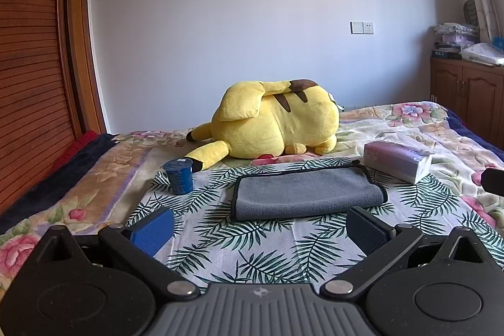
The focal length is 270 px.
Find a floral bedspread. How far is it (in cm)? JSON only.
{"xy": [106, 196], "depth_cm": 56.2}
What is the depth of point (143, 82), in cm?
169.7
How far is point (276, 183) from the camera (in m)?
0.570
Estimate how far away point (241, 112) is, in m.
0.708
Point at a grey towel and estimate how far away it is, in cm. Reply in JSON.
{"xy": [312, 192], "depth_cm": 51.6}
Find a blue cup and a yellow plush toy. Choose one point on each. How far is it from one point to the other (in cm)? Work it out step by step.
Blue cup: pixel (178, 170), depth ≈ 54.3 cm
Yellow plush toy: pixel (260, 118), depth ≈ 73.9 cm
Offset in the image plane ≈ 21.3 cm
Depth offset = 73.9 - 54.3 = 19.6 cm
Total distance = sqrt(offset in the image plane^2 + depth offset^2) = sqrt(21.3^2 + 19.6^2) = 28.9 cm
